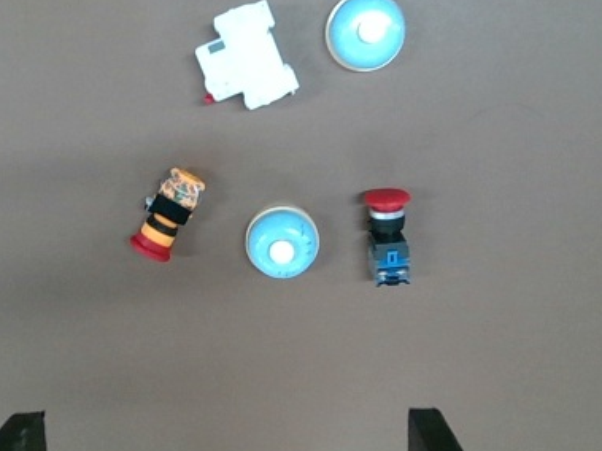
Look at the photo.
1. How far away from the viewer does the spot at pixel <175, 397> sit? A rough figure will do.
Looks like 58 centimetres.
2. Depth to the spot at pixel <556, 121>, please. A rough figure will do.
I'd say 53 centimetres.
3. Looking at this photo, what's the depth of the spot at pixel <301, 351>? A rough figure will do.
58 centimetres from the camera.
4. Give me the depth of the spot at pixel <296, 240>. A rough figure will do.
I'd estimate 51 centimetres.
